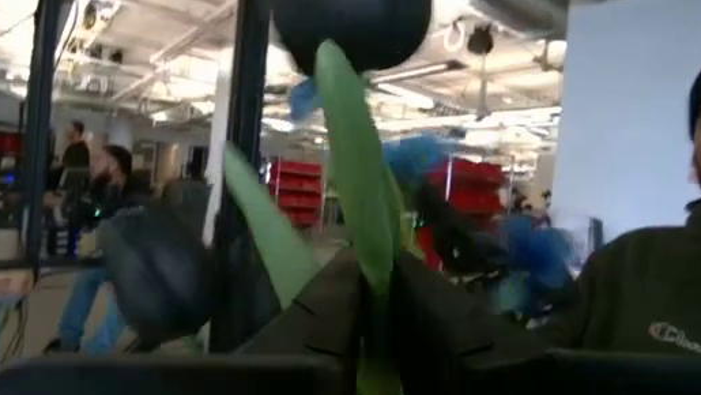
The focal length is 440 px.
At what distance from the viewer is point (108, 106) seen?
447.7 centimetres

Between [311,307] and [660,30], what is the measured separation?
10.228ft

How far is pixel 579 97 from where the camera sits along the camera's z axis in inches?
110.60

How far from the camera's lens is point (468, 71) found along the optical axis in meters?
4.04

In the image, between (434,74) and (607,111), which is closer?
(607,111)

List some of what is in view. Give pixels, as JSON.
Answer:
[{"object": "dark-budded flower", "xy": [349, 0]}]

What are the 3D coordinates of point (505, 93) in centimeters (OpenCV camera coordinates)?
(141.7, -95.4, 406.1)

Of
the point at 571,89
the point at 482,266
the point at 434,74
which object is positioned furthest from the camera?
the point at 434,74

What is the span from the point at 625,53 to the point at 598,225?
40.38 inches

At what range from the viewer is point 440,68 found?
4021mm

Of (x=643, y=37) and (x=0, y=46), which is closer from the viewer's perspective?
(x=643, y=37)

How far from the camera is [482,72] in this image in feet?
13.16

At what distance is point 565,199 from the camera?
278.3cm

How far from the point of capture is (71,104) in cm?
444.7

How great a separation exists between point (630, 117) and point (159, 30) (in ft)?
13.96

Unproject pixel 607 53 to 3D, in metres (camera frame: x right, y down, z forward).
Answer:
(1.562, -0.873, 2.695)

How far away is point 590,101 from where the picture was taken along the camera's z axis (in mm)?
2751

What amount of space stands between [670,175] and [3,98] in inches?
218.56
